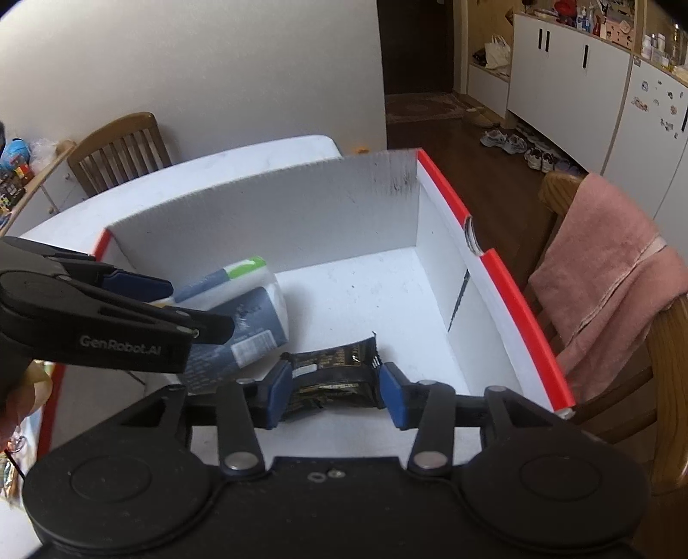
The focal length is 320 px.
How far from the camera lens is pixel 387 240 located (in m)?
0.29

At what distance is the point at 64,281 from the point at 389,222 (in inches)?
9.67

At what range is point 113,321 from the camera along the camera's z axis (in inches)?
3.63

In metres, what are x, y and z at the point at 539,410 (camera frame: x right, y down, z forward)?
(0.057, 0.032, 0.073)

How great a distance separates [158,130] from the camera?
89.3 centimetres

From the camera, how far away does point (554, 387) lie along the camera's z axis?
4.25 inches

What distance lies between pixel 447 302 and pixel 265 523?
21.8cm

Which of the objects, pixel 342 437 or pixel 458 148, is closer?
pixel 342 437

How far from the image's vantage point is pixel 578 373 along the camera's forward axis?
0.34 m

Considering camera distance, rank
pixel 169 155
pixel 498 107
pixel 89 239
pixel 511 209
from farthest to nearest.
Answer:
pixel 498 107, pixel 511 209, pixel 169 155, pixel 89 239

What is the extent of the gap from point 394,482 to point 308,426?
0.17 meters

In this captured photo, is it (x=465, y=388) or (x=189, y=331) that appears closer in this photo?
(x=189, y=331)

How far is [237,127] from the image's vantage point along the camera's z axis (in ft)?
3.47

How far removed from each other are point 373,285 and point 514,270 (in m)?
0.37

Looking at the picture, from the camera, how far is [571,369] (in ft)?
1.06

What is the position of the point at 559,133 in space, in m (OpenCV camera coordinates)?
(1.350, -0.982, 1.414)

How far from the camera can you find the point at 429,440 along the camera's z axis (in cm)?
6.3

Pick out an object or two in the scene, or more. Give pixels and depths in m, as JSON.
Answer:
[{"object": "pink towel", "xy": [602, 275], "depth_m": 0.291}, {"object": "blue-and-white tissue pack", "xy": [245, 318], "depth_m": 0.235}, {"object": "black snack packet", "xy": [336, 370], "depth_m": 0.205}]
